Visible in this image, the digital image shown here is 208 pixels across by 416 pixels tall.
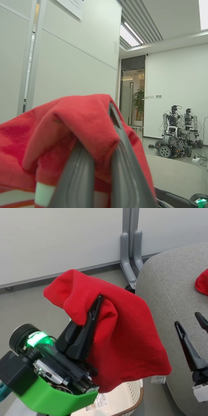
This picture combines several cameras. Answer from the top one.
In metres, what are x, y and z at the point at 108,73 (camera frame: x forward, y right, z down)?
(1.468, 0.048, -0.313)

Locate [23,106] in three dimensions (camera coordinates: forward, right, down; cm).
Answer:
(79.2, -46.0, 1.6)

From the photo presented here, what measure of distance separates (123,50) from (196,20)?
72.73 inches

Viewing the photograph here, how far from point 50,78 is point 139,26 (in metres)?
2.99

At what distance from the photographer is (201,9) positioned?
2.48 m

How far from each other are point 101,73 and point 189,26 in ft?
9.41

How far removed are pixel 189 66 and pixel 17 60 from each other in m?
3.96

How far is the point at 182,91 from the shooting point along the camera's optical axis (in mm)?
3656

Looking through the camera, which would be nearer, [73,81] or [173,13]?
[73,81]

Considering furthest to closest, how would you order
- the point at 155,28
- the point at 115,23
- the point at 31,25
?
the point at 155,28 > the point at 115,23 > the point at 31,25

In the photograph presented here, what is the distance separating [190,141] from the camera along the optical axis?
3125 millimetres

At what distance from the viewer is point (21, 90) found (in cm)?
77.0

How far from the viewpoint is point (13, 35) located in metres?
0.72

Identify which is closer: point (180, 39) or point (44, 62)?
point (44, 62)

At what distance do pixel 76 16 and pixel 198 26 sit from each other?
3.11 metres

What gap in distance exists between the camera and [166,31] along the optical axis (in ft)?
10.69

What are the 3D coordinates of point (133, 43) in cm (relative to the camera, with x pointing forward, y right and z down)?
(391.8, 82.6, -169.2)

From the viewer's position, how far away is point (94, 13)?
1.27m

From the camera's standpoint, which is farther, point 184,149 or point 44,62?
point 184,149

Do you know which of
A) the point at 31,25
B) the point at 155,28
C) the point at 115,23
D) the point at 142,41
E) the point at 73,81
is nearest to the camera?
the point at 31,25

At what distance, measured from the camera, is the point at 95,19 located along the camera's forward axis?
1.28 m

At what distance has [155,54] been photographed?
4.09m

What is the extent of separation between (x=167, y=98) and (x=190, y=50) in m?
1.35
